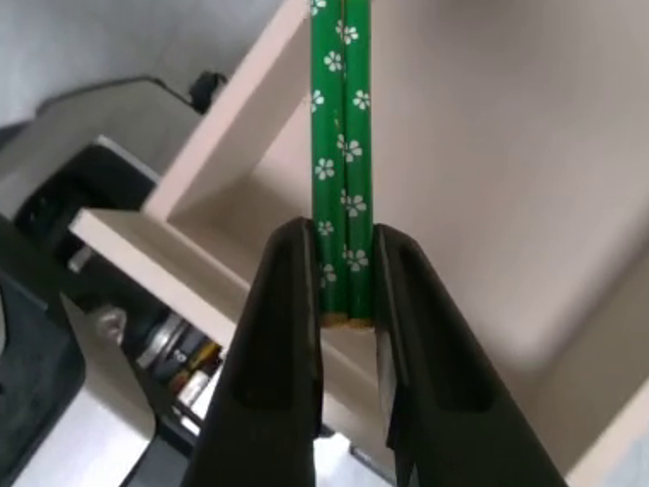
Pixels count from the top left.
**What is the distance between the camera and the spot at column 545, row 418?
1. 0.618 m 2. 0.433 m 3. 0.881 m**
2.

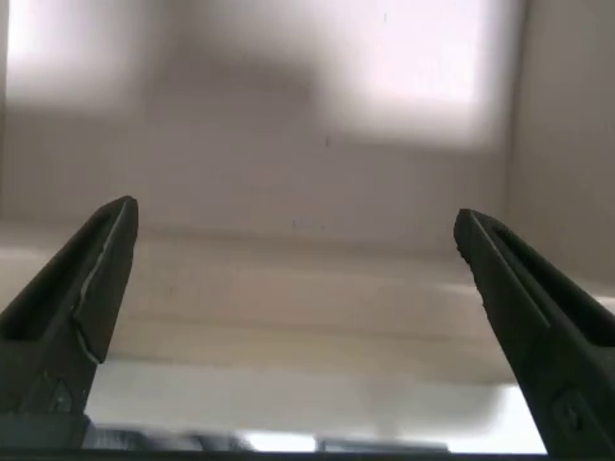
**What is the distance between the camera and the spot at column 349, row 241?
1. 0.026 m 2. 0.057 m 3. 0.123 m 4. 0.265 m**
4.

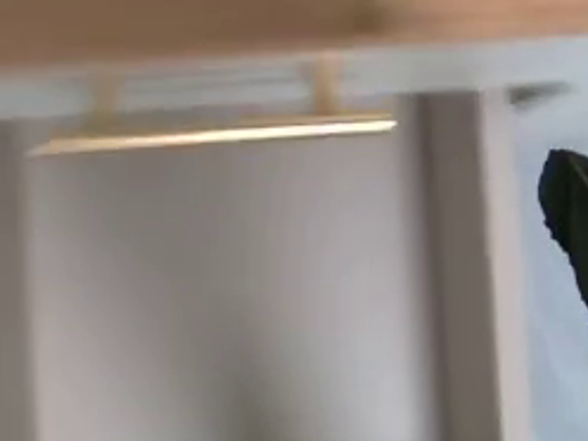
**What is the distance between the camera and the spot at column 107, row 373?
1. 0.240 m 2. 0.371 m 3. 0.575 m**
3.

